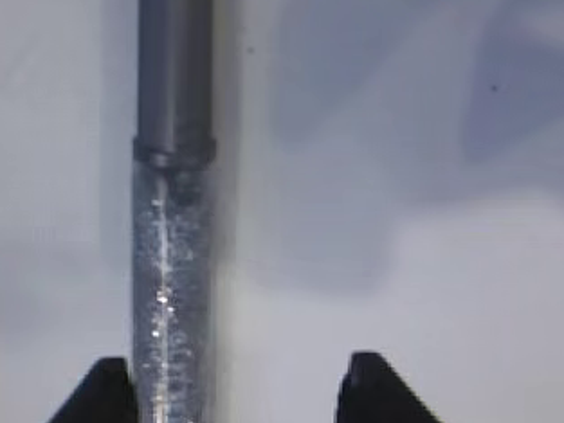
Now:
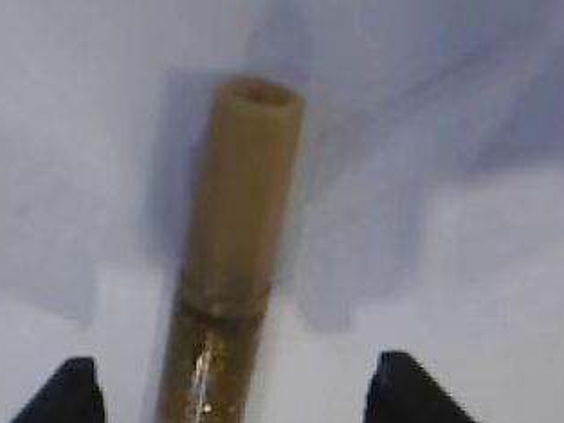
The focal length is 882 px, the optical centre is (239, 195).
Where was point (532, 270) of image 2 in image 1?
[119, 243]
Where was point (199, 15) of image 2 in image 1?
out of view
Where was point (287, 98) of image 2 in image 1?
out of view
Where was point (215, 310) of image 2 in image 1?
out of view
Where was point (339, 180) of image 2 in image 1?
out of view
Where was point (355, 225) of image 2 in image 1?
out of view
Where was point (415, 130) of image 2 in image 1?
out of view
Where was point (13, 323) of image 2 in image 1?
out of view
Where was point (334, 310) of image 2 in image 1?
out of view
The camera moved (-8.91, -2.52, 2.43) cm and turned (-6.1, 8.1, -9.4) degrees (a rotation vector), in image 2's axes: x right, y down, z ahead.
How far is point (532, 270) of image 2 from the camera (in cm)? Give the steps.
In image 1: (119, 243)
Lens distortion: small
With the camera's turn undone = (119, 243) rotated by (6.1, -8.1, 9.4) degrees = (-10, 118)
Disparity in x = -10 - 532 = -542 px
Pixels from centre = -10 - 239 = -249 px
Depth = (focal length · move right - pixels from centre · move ahead) / disparity = (882 · (-8.91) - (-249) · 2.43) / (-542) = (-7858.62 - (-605.07)) / (-542) = -7253.55 / (-542) = 13.4 cm
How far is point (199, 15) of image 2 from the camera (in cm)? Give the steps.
In image 1: out of view, so can't triangulate
Estimated depth ≈ 12.3 cm
